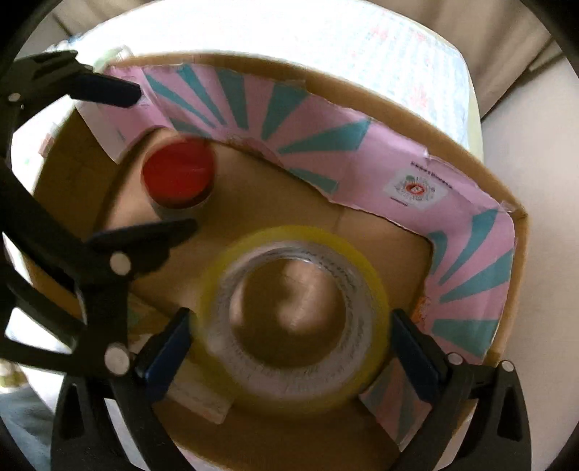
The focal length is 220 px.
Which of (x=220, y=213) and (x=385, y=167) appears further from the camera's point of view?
(x=220, y=213)

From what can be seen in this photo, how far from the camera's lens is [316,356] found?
14.0 cm

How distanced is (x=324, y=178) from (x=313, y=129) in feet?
0.13

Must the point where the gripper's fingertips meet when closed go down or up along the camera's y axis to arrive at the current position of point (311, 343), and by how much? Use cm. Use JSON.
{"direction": "down", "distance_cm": 3.1}

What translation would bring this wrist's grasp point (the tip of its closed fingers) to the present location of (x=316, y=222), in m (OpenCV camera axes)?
(0.017, -0.052, 0.026)

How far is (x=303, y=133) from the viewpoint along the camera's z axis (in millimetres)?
111

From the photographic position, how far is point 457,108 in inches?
6.70

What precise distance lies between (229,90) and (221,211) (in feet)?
0.28

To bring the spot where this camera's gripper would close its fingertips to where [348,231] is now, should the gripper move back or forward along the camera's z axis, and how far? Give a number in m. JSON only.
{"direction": "forward", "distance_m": 0.024}

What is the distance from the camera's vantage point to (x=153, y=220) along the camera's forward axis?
0.498 ft

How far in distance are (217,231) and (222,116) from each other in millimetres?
81

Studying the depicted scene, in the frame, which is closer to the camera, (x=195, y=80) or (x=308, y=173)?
(x=195, y=80)

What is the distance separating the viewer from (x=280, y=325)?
14.4cm

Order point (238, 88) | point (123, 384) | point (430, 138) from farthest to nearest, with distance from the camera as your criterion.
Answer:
point (238, 88) > point (430, 138) > point (123, 384)

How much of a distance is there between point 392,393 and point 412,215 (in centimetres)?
11.9

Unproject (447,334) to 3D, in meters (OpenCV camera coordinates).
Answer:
(0.096, 0.054, 0.103)

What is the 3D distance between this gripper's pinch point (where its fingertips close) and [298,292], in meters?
0.02

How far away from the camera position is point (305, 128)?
4.20 inches

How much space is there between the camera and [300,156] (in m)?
0.13

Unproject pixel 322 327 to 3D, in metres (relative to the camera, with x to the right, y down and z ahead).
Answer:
(0.022, 0.056, 0.144)

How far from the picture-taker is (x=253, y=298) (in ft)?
0.48

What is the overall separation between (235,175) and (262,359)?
13.5cm

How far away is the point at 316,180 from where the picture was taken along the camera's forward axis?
14.7 cm

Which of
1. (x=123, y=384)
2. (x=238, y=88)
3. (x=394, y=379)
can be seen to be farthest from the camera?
(x=394, y=379)

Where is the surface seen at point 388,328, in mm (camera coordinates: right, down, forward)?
(49, 42, 99)

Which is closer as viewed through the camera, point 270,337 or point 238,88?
point 238,88

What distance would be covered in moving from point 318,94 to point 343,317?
135 millimetres
